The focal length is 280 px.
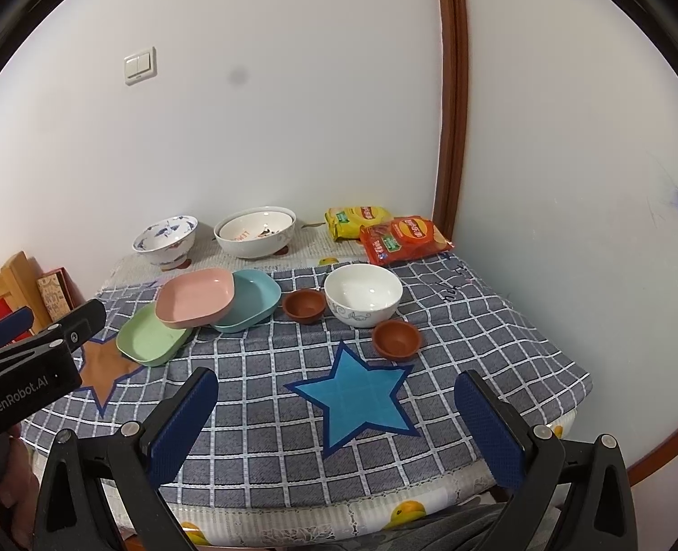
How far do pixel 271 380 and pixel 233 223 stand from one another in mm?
451

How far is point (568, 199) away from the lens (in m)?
0.379

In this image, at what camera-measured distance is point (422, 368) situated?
0.364 meters

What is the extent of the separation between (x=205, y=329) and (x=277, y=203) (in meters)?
0.413

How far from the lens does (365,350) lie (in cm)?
39.9

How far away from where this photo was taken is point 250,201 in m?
0.695

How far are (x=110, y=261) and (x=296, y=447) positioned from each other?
0.804 m

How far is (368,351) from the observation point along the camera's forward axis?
0.395 metres

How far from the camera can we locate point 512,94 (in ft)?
1.431

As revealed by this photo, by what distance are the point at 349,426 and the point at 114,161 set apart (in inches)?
32.31

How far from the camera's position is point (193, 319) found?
0.368 m

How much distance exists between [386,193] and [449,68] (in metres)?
0.422

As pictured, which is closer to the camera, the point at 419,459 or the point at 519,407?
the point at 419,459

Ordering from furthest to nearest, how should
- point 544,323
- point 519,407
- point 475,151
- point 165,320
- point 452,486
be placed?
point 475,151 → point 544,323 → point 165,320 → point 519,407 → point 452,486

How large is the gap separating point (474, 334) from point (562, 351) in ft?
0.819

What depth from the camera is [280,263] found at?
1.926ft

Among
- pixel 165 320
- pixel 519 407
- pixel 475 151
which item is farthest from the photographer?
pixel 475 151

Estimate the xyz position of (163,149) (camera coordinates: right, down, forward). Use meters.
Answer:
(-0.445, -0.329, 0.557)

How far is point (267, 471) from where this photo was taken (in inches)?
9.66

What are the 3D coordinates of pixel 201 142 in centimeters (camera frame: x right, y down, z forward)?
(-34.1, -33.6, 57.9)

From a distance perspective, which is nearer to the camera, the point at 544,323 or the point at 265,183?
the point at 544,323

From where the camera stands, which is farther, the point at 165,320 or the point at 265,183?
the point at 265,183

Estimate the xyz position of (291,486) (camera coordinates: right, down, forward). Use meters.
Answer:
(-0.051, 0.225, 0.233)
